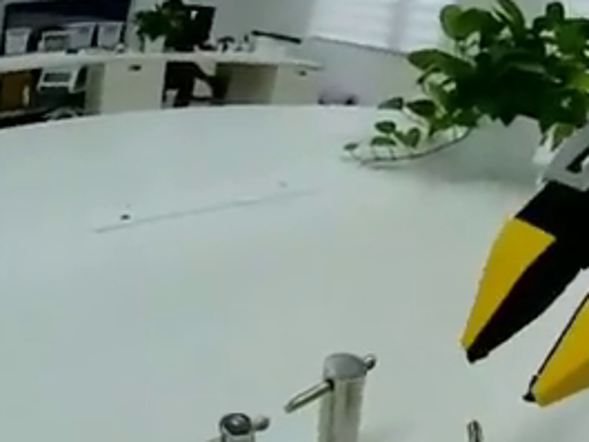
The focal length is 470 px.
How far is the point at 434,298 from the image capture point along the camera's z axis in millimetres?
381

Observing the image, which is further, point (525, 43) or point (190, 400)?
point (525, 43)

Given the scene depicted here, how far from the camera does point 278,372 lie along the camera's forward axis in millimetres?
285

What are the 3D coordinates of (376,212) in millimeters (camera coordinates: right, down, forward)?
(99, -11, 562)

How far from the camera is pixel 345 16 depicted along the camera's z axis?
147.92 inches

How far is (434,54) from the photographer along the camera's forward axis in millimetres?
787

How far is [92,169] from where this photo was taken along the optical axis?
62.7cm

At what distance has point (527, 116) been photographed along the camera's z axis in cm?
72.4

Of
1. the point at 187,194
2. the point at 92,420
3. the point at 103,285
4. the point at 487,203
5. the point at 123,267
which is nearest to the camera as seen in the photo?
the point at 92,420

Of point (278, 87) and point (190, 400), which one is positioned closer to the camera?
point (190, 400)

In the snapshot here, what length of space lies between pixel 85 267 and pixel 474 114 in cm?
64.1

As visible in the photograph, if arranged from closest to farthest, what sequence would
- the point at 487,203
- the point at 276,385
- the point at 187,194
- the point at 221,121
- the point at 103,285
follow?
the point at 276,385 → the point at 103,285 → the point at 187,194 → the point at 487,203 → the point at 221,121

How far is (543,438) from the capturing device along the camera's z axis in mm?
229

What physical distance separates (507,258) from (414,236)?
14.63 inches

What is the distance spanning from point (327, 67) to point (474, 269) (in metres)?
3.772

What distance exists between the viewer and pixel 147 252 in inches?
16.50

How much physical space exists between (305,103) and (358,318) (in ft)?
10.284

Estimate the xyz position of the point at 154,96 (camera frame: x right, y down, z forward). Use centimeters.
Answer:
(-92.3, -76.7, 280.6)

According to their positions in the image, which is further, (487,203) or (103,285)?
(487,203)

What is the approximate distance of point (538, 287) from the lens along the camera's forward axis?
131mm

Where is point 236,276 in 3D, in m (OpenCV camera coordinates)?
(-0.049, 0.044, 0.392)

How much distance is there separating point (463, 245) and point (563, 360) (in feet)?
1.338

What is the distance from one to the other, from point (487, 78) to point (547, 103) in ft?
0.375
